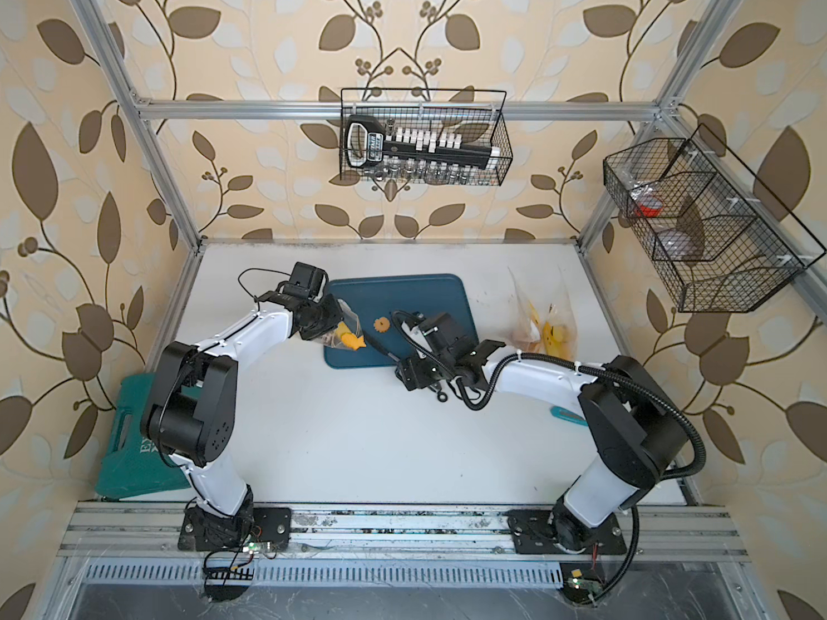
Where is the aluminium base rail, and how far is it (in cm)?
(451, 536), 75.2 cm
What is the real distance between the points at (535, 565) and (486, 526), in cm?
9.5
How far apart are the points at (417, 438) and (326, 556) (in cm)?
27.5
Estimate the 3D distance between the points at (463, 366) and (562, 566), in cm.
40.7
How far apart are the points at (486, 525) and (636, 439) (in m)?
0.415
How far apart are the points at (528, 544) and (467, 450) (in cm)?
18.7
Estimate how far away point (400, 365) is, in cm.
83.1
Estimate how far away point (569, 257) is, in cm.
120.8
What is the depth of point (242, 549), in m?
0.718
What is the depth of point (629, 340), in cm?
106.9
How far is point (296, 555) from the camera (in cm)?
73.1
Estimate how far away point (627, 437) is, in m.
0.459
